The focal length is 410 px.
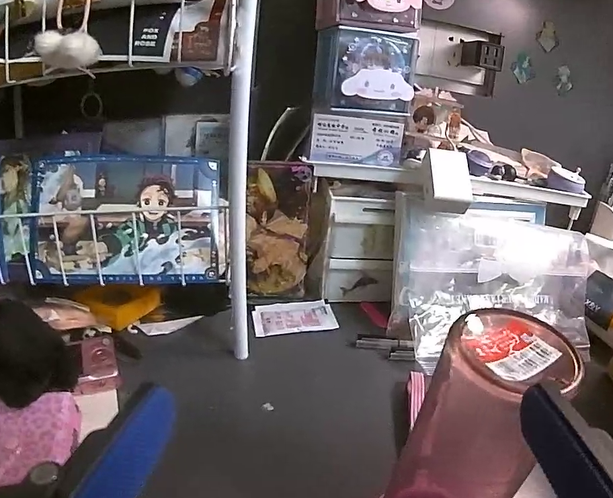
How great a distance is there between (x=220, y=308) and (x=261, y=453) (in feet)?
0.598

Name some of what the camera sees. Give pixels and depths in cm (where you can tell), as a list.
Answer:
- pink doll [19, 401]: 22.7 cm
- tall translucent pink cup [474, 434]: 13.7 cm
- white wire rack [80, 144]

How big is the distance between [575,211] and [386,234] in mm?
232

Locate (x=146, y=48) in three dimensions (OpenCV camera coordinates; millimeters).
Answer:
(-115, -140, 251)

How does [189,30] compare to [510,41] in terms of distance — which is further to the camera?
[510,41]

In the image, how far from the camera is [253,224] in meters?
0.400

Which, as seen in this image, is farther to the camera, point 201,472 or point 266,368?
point 266,368

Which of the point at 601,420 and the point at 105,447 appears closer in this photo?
the point at 105,447

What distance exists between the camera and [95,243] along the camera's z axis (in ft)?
1.030

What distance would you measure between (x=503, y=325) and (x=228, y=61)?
0.234 m

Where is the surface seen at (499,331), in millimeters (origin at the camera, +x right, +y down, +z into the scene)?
(82, 35, 160)

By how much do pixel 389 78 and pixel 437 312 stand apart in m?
0.228

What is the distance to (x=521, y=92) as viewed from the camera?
507 mm

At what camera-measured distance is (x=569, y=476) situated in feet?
0.226

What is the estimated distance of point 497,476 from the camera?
137 millimetres

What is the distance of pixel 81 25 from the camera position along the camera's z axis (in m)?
0.231

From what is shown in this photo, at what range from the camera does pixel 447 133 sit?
42.2cm

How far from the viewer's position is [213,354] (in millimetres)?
358
